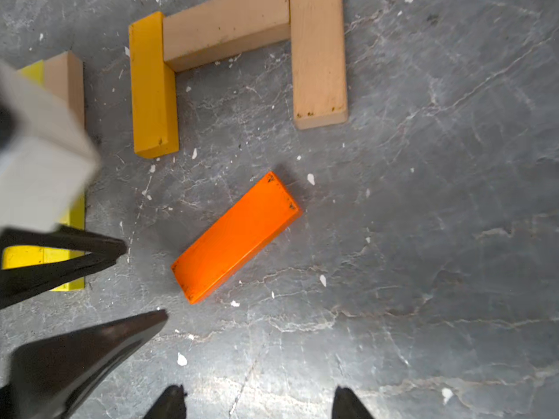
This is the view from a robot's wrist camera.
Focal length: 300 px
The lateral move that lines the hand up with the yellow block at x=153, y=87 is 7.8 centimeters left.
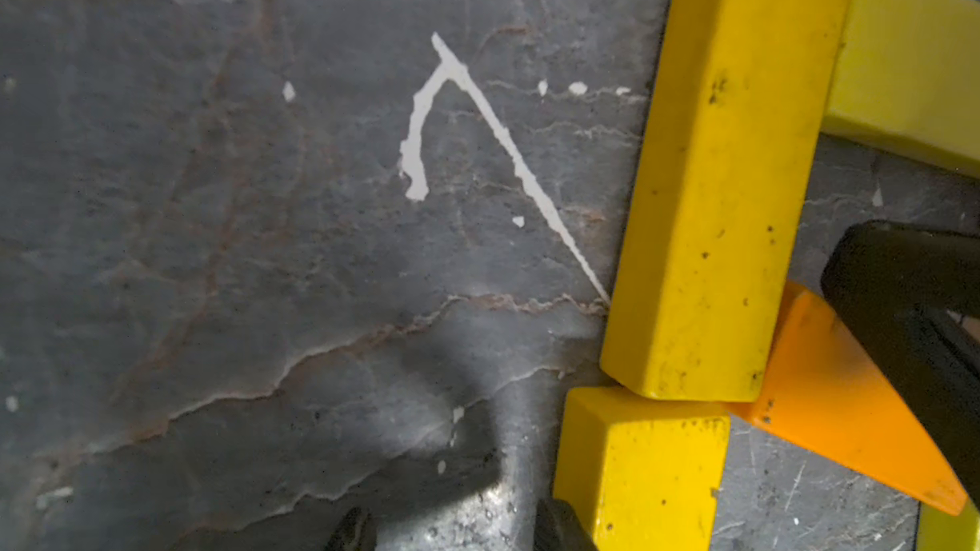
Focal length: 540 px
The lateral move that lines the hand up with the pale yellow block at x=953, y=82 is 10.4 centimeters right.
